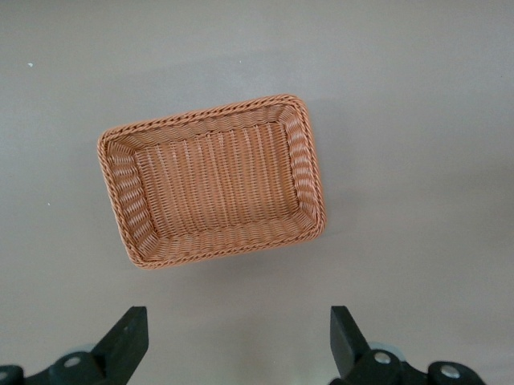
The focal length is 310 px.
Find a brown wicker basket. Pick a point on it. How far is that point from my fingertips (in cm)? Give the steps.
Where the fingertips would meet: at (239, 313), depth ≈ 16.4 cm
Brown wicker basket: at (218, 180), depth ≈ 56.0 cm
Ahead = object depth − fingertip depth = 56.0 − 16.4 = 39.6 cm
Right of the fingertips ≈ -6.3 cm
Down from the fingertips ≈ -8.9 cm
Total distance = √(ahead² + right² + down²) = √(39.6² + (-6.3)² + (-8.9)²) = 41.1 cm
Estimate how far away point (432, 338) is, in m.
0.625
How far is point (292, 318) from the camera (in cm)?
61.1
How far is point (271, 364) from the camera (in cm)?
62.7
